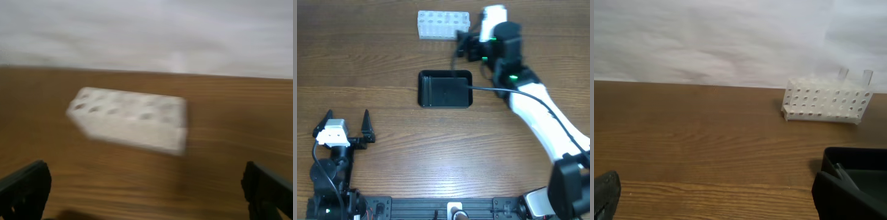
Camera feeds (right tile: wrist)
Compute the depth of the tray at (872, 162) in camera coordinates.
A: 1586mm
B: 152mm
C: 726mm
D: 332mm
D
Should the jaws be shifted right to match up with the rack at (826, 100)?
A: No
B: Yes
B
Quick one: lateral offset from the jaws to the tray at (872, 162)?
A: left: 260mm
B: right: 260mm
B
